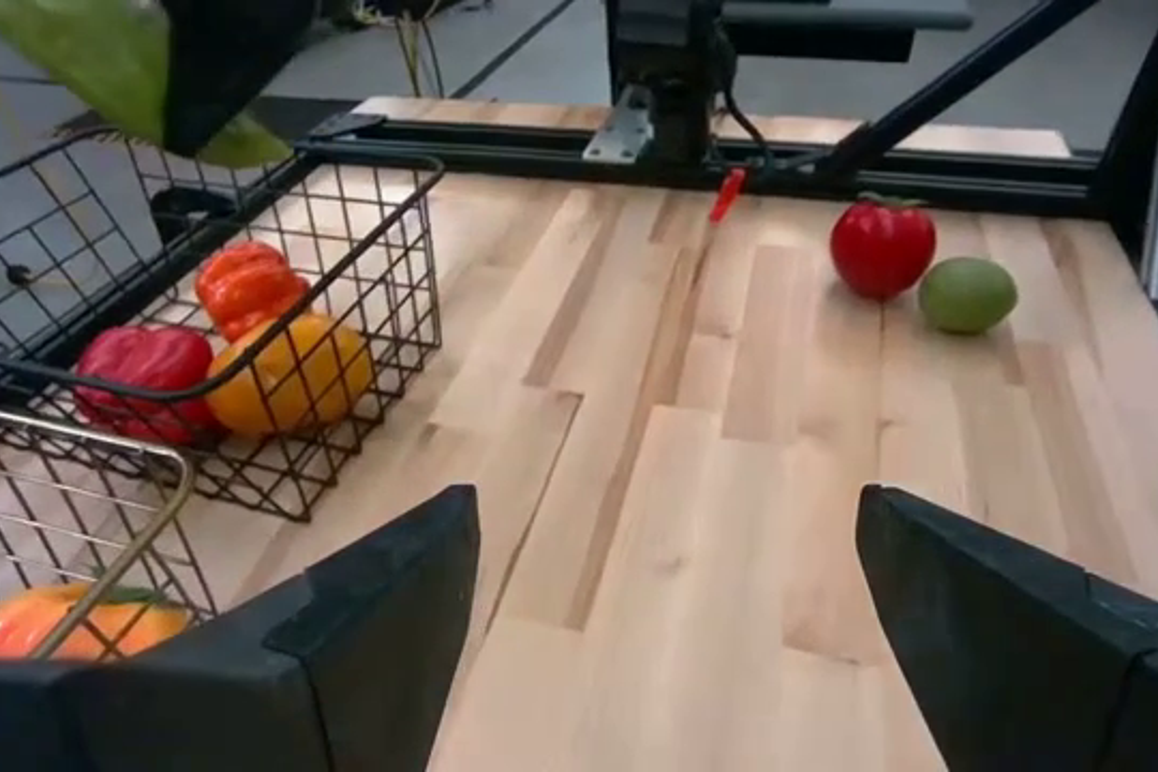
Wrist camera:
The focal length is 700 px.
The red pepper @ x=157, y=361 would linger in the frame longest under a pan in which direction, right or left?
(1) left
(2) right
(1) left
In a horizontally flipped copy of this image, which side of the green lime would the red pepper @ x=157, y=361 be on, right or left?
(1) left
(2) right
(2) right
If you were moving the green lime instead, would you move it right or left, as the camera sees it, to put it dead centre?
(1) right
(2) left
(2) left
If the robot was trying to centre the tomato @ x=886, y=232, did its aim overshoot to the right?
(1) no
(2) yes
(1) no
